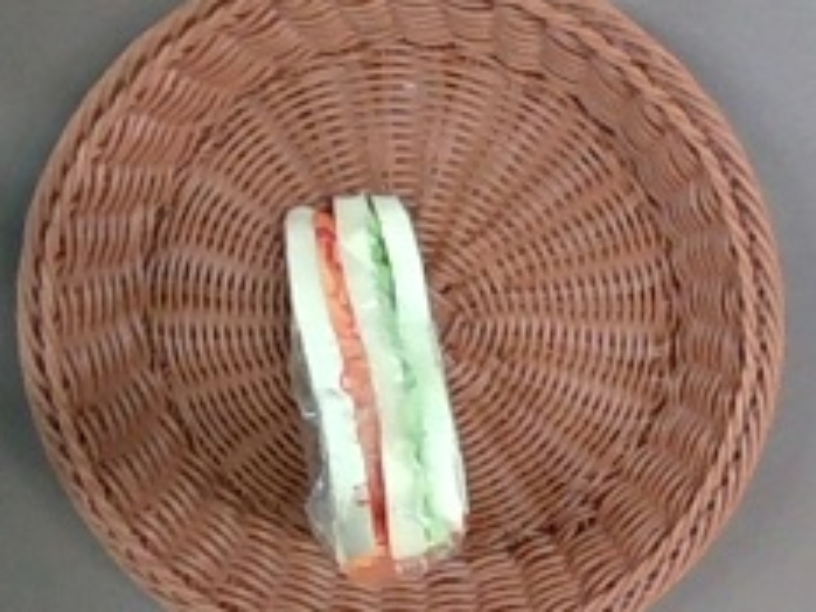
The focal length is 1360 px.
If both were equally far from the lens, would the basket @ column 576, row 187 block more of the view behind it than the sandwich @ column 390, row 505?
yes
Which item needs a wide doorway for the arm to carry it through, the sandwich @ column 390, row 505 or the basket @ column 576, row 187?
the basket
